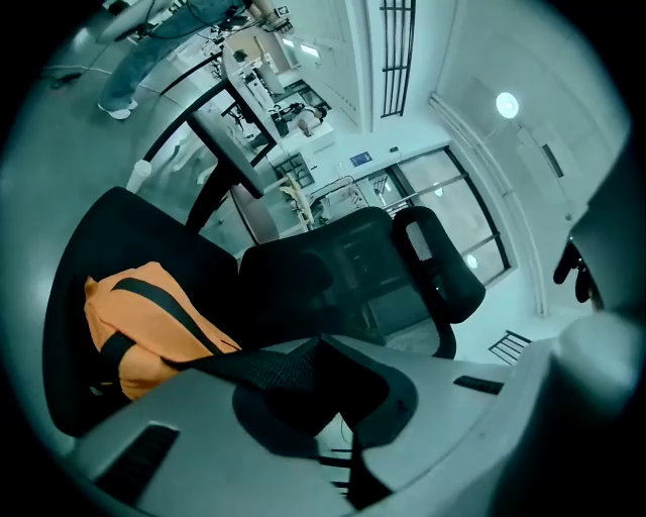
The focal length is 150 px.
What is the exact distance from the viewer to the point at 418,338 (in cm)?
31.1

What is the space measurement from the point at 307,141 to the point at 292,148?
35.5cm

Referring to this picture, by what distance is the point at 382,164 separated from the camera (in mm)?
2894

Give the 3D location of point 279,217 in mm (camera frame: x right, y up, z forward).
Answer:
(-745, 698, 2507)

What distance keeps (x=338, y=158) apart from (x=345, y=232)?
133.88 inches

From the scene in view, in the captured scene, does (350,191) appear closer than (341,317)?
No

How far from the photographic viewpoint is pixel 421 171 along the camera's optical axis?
291.5 cm

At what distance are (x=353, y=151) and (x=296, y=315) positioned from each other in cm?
372.7

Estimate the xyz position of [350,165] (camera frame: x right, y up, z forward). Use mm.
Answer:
(616, 2047, 3009)

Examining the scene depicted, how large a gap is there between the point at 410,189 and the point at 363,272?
3487 millimetres

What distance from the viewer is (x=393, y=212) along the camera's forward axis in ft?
10.051

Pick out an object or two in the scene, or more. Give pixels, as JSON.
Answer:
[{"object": "bag", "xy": [152, 324]}, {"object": "black strap", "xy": [253, 367]}]

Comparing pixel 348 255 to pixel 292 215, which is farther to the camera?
pixel 292 215

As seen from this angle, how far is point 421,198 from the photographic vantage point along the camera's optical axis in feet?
9.575

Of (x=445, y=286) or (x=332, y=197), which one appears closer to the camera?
(x=445, y=286)

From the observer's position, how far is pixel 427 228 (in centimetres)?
39.0

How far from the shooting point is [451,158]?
8.890ft

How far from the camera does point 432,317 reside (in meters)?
0.326
